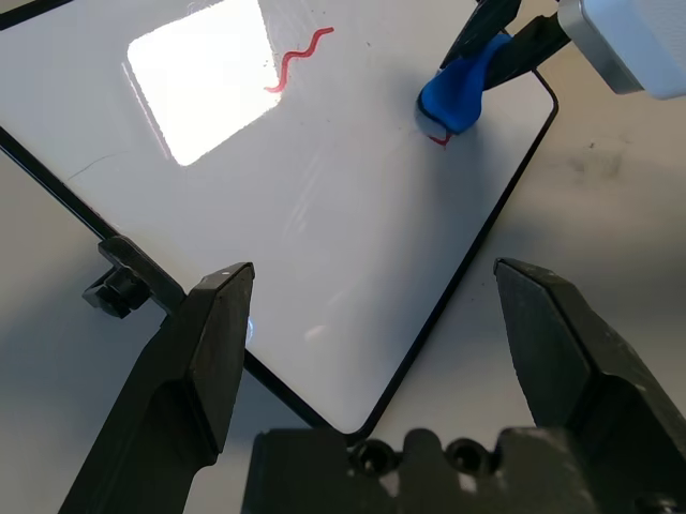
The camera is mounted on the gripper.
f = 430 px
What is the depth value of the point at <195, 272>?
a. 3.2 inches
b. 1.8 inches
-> a
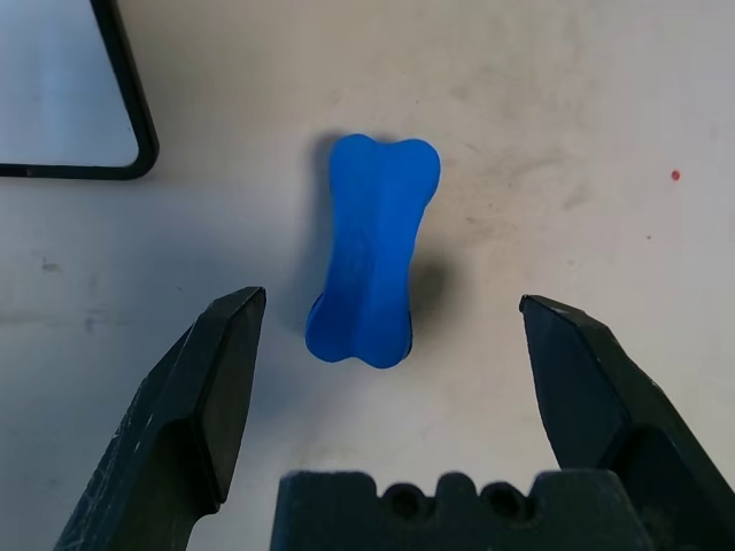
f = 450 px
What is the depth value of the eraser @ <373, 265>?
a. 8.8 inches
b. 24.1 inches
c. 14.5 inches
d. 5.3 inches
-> d
